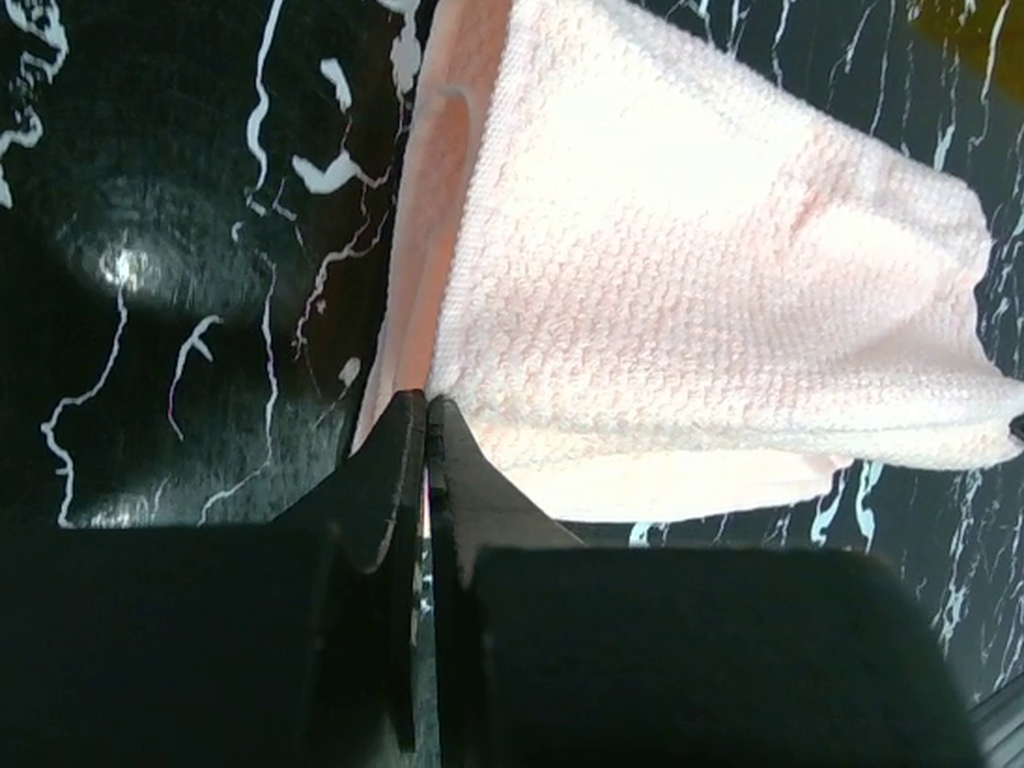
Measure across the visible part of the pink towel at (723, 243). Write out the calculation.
Actual size ≈ 14.1 cm
Edge pixels: (625, 521), (778, 89)
Size in pixels = √((778 - 625)² + (521 - 89)²) = 458 px
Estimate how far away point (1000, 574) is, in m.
0.501
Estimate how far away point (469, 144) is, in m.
0.156
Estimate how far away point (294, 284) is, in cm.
16.8
